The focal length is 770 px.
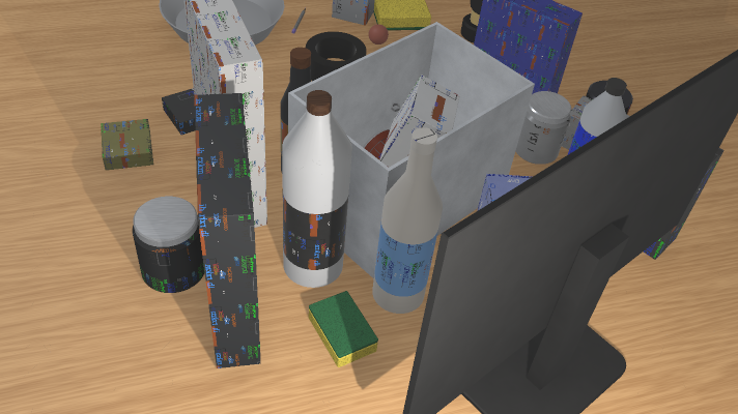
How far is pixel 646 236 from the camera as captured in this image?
1.009 meters

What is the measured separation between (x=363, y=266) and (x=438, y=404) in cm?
34.0

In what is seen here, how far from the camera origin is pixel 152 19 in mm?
1551

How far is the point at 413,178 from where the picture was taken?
0.938m

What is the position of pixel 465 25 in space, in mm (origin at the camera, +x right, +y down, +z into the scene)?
(197, -369, 1569)

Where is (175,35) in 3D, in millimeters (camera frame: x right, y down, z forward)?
(-375, -333, 1519)

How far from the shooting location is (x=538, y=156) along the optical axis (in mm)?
1320

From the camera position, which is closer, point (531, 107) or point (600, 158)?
point (600, 158)

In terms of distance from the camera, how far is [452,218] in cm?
120.8

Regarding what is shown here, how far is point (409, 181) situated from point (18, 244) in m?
0.593

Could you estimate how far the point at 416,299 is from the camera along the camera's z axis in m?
1.084

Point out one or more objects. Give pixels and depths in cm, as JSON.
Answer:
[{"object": "box", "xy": [418, 113], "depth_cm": 108.3}, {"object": "ball", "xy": [378, 34], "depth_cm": 152.2}, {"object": "sponge", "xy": [402, 13], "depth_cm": 157.9}, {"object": "jar", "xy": [544, 127], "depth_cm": 127.5}]

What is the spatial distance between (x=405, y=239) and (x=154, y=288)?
36.5 cm

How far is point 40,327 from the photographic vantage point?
1.039m

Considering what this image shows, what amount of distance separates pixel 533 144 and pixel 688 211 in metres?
0.274

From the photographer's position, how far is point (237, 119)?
91.8cm
